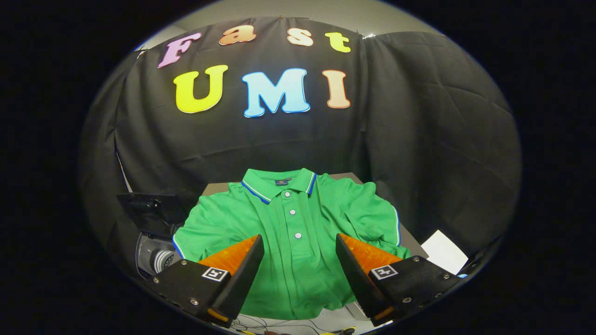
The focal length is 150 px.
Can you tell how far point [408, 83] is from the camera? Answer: Looks like 22.7 inches.
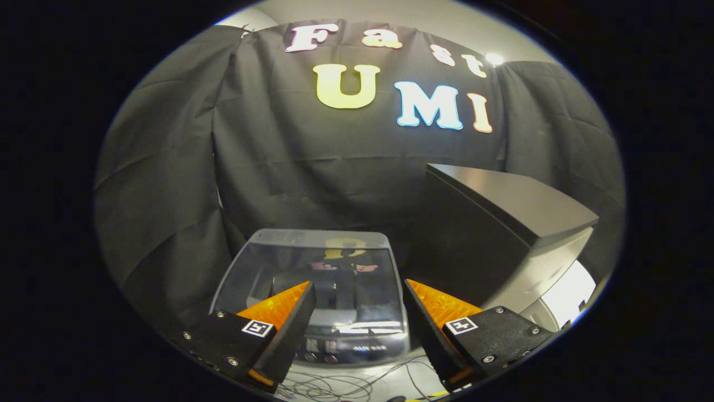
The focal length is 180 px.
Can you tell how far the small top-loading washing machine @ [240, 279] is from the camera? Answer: Looks like 12.6 inches.
